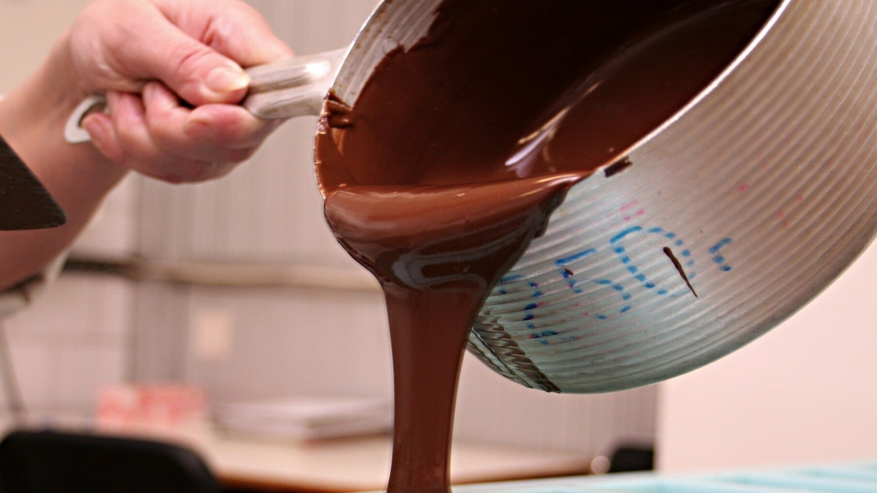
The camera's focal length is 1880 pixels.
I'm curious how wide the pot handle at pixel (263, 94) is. ~3 cm.
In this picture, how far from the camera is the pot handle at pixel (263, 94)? ~110 cm.
